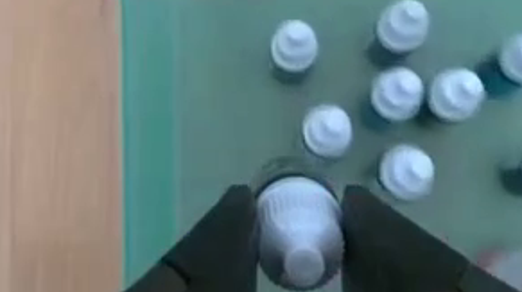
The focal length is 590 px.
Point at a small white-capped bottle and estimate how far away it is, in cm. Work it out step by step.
Position in the image: (404, 163)
Endpoints: (379, 173), (433, 173)
Size in the image = 433 - 379 = 54 px
Real size ≈ 1.9 cm
Depth = focal length * real size / size in the image = 590 * 1.9 / 54 = 20.8 cm
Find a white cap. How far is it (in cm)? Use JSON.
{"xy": [296, 206], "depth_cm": 10.1}
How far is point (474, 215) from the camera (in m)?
0.242
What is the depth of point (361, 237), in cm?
9.2
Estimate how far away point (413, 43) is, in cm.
22.4
